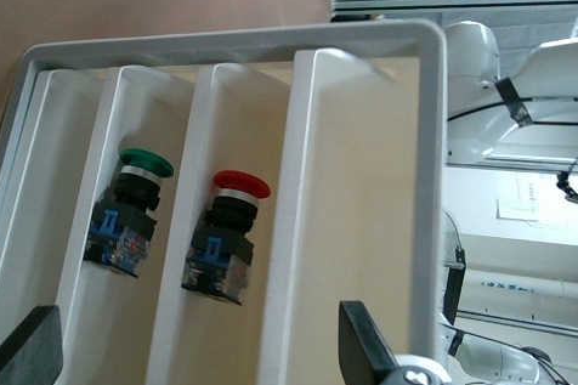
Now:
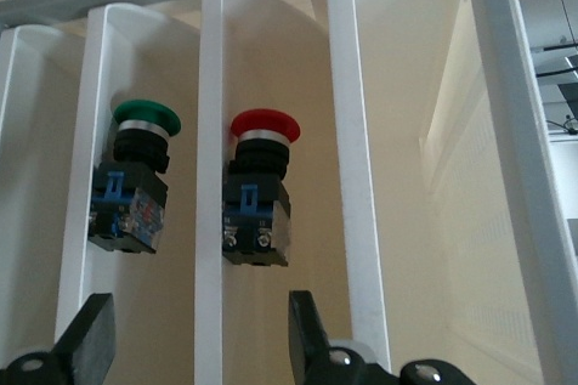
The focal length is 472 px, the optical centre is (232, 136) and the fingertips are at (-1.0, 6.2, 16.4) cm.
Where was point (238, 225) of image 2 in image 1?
[200, 269]
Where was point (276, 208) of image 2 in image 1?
[232, 260]
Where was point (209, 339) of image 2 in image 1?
[161, 358]
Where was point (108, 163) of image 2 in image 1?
[107, 201]
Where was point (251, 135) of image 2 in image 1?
[226, 193]
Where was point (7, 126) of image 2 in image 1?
[36, 152]
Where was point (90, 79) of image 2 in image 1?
[100, 129]
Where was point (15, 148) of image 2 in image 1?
[41, 168]
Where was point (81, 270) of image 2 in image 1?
[75, 284]
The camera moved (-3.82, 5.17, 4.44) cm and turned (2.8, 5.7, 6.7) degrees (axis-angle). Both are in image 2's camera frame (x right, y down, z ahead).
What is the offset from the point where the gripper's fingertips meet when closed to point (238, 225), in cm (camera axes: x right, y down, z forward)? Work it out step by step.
Match in image 1: (200, 269)
Lens distortion: small
Without the rotation = (200, 269) rotated by (-2.8, -5.7, -6.7) degrees = (169, 301)
Parallax in y = 301 - 225 = 76 px
Pixels from centre = 301 - 136 = 165 px
Depth = (focal length * move down - pixels from centre * move ahead) / parallax = (472 * 5.17 - 165 * 4.44) / 76 = (2440.24 - 732.6) / 76 = 1707.64 / 76 = 22.5 cm
Right of the camera = (x - centre x) * depth / focal length = (238 - 232) * 22.5 / 472 = 0.3 cm
Down from the camera = (y - centre y) * depth / focal length = (225 - 136) * 22.5 / 472 = 4.2 cm
From the fingertips = (right, down, depth) - fingertips = (0.3, 4.2, 22.5) - (-1.0, 6.2, 16.4) = (1.3, -2.0, 6.1) cm
If I closed now, would that point be between the fingertips? no
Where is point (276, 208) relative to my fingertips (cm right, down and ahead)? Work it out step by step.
Match in image 1: (232, 260)
Lens distortion: small
Without the rotation = (232, 260) rotated by (-2.8, -5.7, -6.7) degrees = (201, 287)
Parallax in y = 287 - 208 = 79 px
Pixels from centre = 287 - 136 = 151 px
Depth = (focal length * move down - pixels from centre * move ahead) / parallax = (472 * 5.17 - 151 * 4.44) / 79 = (2440.24 - 670.44) / 79 = 1769.8 / 79 = 22.4 cm
Right of the camera = (x - centre x) * depth / focal length = (276 - 232) * 22.4 / 472 = 2.1 cm
Down from the camera = (y - centre y) * depth / focal length = (208 - 136) * 22.4 / 472 = 3.4 cm
From the fingertips = (right, down, depth) - fingertips = (2.1, 3.4, 22.4) - (-1.0, 6.2, 16.4) = (3.1, -2.8, 6.0) cm
If I closed now, would that point be between the fingertips? no
